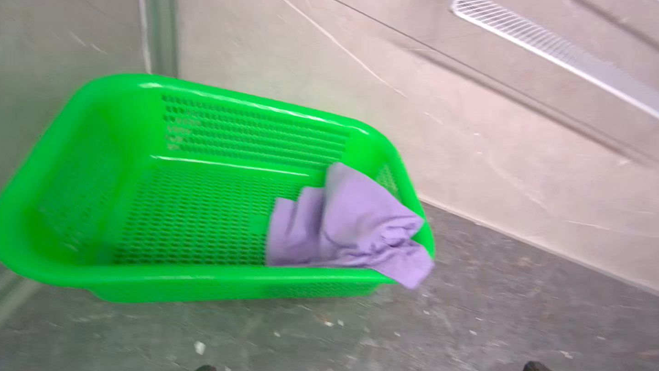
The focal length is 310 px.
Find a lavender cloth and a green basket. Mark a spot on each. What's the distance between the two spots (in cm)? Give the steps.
Lavender cloth: at (345, 226), depth ≈ 36.2 cm
Green basket: at (131, 212), depth ≈ 34.5 cm
Difference in the image plane ≈ 24.0 cm
Depth difference = 36.2 − 34.5 = 1.7 cm
Distance = √(difference in the image plane² + depth difference²) = √(24.0² + 1.7²) = 24.1 cm
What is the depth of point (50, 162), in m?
0.250
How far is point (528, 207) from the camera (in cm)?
60.1
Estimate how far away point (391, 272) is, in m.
0.302
